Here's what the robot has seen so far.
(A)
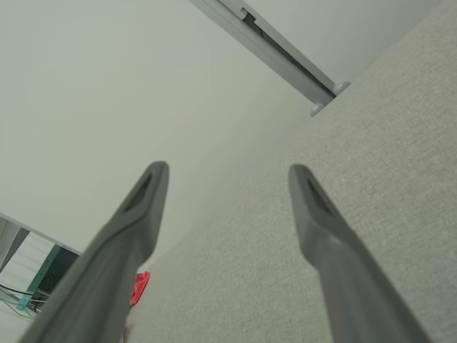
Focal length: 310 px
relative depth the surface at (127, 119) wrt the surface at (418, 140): 53.2 cm
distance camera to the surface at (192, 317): 35.7 cm
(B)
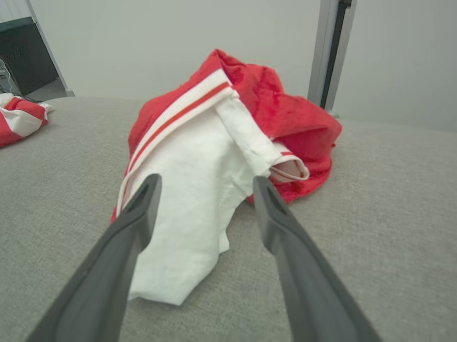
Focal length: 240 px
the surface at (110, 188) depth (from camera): 22.5 cm
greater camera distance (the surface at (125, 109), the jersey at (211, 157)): the surface at (125, 109)
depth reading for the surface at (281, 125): 16.5 cm
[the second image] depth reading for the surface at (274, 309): 13.9 cm
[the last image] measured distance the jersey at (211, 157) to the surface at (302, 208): 10.0 cm
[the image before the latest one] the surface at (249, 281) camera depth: 30.3 cm
